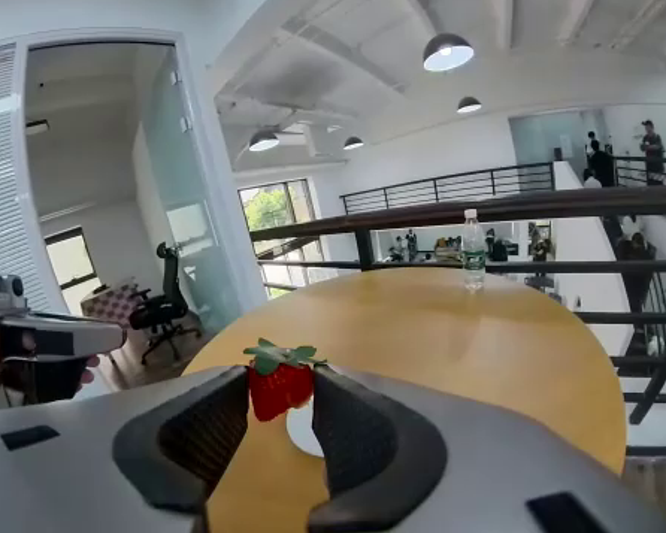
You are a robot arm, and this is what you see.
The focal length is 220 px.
Given the point at (73, 242) and the point at (421, 196), return the one farther from the camera. The more distant is the point at (421, 196).
Distance of the plate from the lens? No need to be exact. The camera is 0.3 meters from the plate.
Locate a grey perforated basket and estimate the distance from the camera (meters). I can't see the grey perforated basket here.
whether the point at (241, 73) is farther from the viewer than the point at (480, 327)
Answer yes or no. yes
